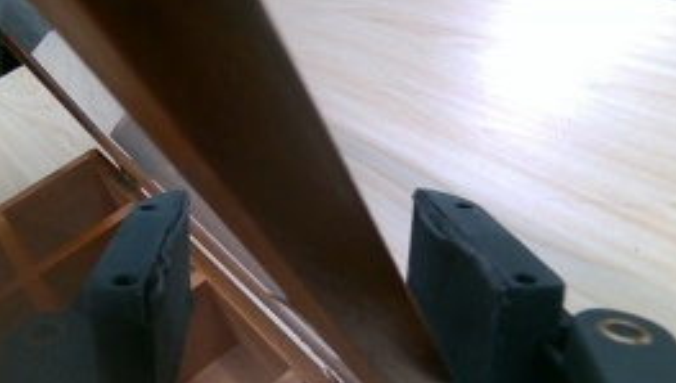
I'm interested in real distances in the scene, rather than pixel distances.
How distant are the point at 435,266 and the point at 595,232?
21.4 cm

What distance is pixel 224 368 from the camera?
24.8 cm

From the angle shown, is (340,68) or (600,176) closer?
(600,176)

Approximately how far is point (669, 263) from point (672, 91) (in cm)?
12.8

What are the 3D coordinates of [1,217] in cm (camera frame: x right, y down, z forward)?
(-17.8, 1.4, 27.3)

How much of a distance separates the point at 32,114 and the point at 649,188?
446mm

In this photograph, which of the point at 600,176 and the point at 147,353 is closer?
the point at 147,353

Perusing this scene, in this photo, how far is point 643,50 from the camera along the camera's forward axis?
37.8cm

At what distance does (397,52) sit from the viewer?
42.2 centimetres

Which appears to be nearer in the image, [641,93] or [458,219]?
[458,219]

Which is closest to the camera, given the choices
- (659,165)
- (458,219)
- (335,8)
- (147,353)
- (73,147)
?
(147,353)

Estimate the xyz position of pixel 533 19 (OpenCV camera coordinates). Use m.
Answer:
(0.136, -0.123, 0.424)

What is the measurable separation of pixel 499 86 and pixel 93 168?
0.835 feet

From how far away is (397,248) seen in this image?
0.947ft

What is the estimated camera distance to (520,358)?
7.7 cm

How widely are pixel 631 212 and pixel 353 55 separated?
0.221m

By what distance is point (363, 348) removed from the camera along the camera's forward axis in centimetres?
7.2

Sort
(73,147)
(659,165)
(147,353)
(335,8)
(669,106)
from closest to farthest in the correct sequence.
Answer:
(147,353), (659,165), (669,106), (73,147), (335,8)

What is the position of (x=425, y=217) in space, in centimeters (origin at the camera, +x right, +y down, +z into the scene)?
(1.5, 0.5, 10.0)

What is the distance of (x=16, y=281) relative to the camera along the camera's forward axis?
0.238 meters

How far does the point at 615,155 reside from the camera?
315 millimetres

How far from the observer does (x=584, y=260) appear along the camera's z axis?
0.885 feet

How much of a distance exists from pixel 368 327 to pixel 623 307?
214 mm
